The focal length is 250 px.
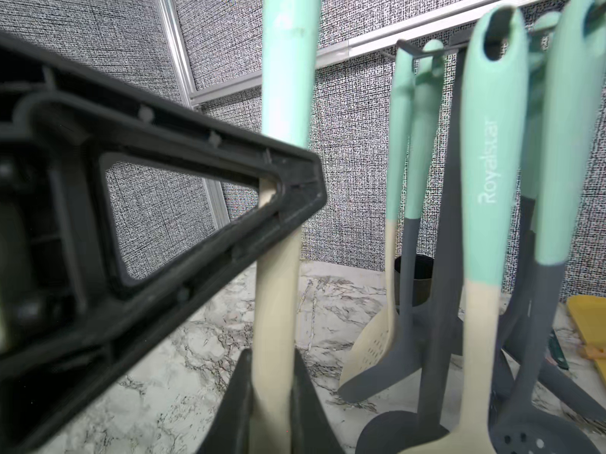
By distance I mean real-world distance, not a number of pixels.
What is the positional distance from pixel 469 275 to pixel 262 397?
0.389 feet

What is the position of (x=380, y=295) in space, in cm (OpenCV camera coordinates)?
(17.1, 14.5, 60.9)

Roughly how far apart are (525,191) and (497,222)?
0.039m

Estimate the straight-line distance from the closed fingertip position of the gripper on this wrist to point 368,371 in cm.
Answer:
17.9

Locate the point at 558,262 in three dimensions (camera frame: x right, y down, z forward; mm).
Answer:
(125, 16, 145)

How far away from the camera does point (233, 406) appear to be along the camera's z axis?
0.066 meters

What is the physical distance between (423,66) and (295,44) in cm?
10.9

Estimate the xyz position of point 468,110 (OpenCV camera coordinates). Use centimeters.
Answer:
(7.2, -4.8, 12.2)

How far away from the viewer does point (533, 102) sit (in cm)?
13.4

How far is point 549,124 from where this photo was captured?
125 millimetres

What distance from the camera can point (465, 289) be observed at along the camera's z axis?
0.483ft

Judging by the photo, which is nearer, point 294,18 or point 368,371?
point 294,18

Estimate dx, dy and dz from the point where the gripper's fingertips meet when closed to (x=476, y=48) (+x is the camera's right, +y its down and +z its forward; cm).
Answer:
(8.3, -11.8, 1.8)

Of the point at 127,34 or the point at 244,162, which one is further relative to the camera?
the point at 127,34

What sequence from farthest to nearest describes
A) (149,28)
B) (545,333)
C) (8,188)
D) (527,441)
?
1. (149,28)
2. (527,441)
3. (545,333)
4. (8,188)

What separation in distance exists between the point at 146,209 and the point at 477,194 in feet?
2.487

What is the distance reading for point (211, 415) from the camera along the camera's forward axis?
1.327ft

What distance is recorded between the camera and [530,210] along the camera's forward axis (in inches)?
6.00

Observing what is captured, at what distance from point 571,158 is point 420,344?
16.5 cm

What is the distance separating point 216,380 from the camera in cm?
45.8

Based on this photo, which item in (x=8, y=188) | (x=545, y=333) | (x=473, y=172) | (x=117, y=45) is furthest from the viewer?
(x=117, y=45)

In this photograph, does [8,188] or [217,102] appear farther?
[217,102]

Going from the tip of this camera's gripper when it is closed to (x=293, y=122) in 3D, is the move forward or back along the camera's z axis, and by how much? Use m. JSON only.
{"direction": "back", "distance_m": 0.021}

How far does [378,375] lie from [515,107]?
0.697 ft

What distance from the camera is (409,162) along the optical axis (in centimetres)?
17.5

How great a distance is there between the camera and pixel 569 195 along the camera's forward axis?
133 mm

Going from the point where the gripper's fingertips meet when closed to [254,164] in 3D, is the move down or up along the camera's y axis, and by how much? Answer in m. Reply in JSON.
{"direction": "up", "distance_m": 0.064}
